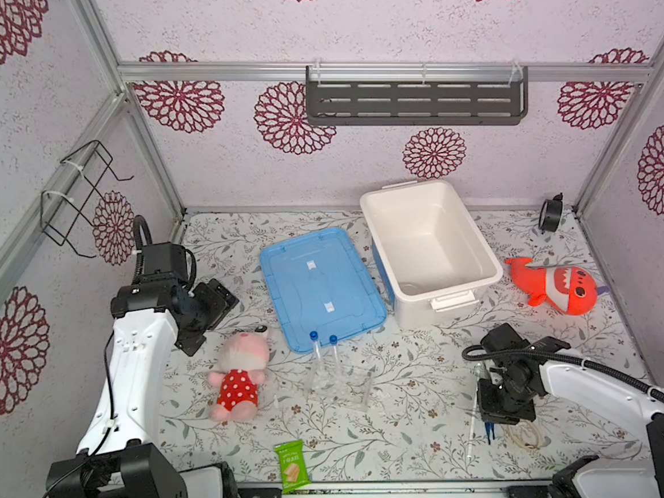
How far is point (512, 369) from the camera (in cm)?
66.5
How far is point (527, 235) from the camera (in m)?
1.18
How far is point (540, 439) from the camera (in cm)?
83.6
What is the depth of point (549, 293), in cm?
98.8
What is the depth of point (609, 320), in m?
1.01
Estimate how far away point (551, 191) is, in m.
1.25
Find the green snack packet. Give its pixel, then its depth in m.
(294, 474), 0.786 m
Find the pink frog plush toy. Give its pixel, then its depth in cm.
(240, 375), 85.7 cm
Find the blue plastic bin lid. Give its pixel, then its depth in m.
(319, 291), 1.035 m
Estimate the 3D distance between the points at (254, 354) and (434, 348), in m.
0.40
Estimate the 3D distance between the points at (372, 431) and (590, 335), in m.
0.55
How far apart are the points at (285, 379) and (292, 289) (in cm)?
23.0
